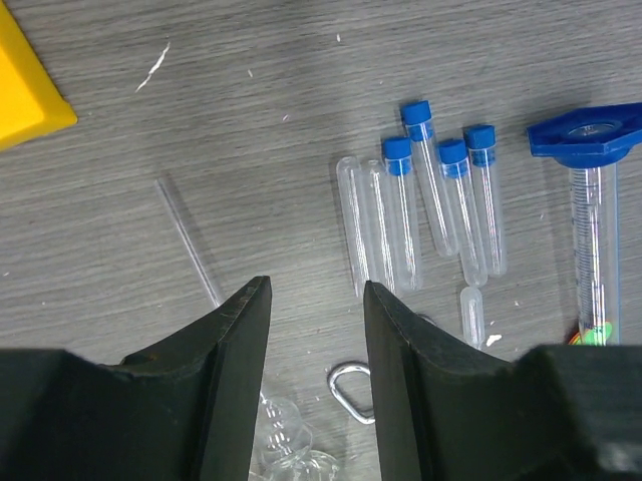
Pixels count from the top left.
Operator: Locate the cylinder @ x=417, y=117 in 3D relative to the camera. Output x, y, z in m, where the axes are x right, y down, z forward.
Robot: (0.045, -0.059, 0.185)
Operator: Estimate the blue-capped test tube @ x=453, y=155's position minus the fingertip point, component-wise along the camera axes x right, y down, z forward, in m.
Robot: (0.067, -0.059, 0.042)
